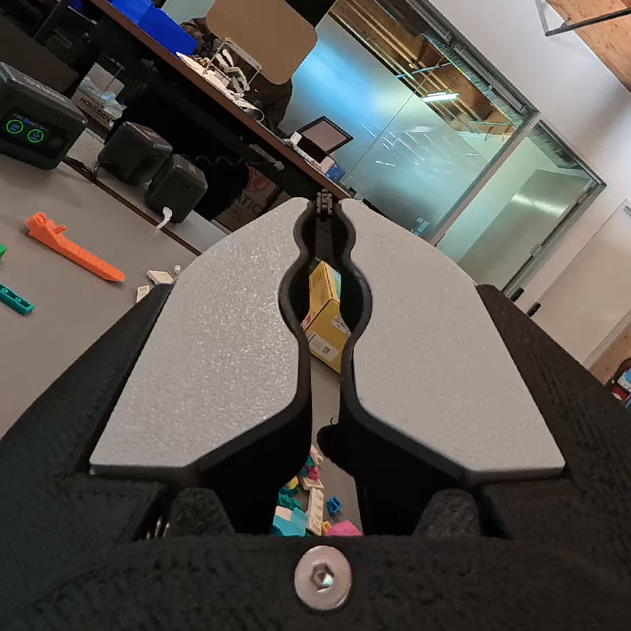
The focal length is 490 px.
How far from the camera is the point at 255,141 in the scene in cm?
176.2

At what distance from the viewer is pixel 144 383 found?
7.9 centimetres

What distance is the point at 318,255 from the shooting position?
0.62 metres

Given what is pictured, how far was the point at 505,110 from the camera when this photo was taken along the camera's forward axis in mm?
3949

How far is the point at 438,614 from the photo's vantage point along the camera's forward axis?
5.2 cm

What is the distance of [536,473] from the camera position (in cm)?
6.7

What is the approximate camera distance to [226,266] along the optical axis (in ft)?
0.33

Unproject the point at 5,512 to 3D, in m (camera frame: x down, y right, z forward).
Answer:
(0.022, -0.037, 0.065)

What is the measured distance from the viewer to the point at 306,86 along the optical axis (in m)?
3.66

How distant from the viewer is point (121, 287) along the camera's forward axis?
0.36 m

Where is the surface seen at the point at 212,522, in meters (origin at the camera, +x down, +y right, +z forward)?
(0.023, -0.012, 0.063)

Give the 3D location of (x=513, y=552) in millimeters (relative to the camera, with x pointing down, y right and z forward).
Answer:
(24, 21, 57)
